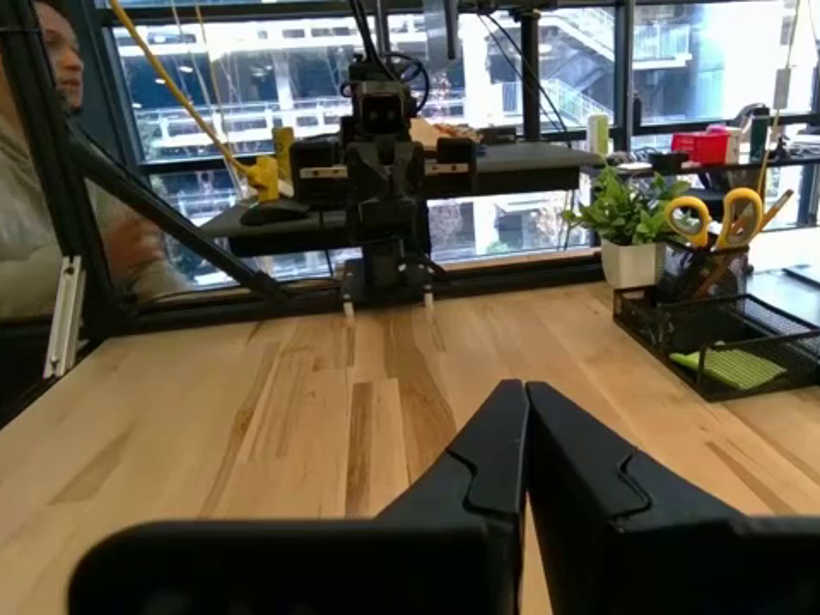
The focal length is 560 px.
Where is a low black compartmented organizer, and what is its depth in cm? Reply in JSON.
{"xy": [733, 344], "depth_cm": 46.6}
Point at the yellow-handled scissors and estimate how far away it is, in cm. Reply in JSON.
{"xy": [696, 231], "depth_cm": 56.9}
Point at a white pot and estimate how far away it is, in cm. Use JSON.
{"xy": [631, 262], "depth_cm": 71.5}
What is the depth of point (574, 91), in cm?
344.2
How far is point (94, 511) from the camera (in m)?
0.39
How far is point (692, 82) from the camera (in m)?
3.50
